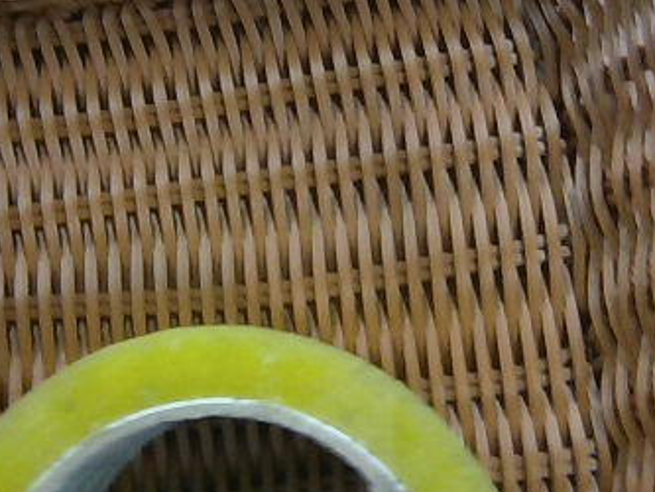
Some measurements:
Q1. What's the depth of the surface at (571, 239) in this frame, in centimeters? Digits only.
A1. 20

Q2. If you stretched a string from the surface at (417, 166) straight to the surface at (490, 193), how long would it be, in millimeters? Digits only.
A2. 18

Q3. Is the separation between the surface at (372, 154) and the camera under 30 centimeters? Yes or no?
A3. yes

